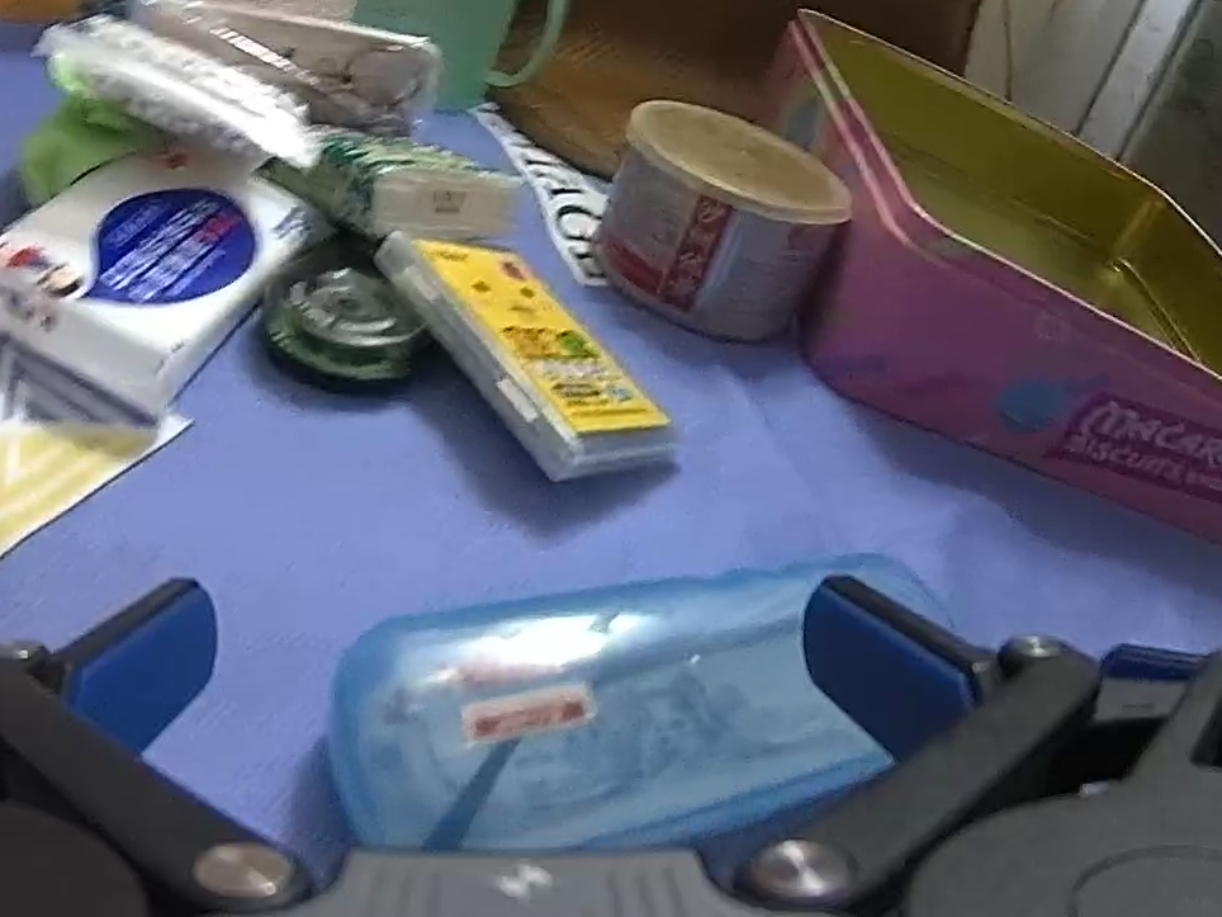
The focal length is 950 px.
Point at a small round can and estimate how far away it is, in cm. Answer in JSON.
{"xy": [716, 221], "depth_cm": 30.4}
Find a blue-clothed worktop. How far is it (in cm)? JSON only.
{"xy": [374, 500], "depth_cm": 22.1}
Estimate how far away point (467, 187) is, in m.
0.28
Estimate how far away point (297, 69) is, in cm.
31.5
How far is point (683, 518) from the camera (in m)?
0.25
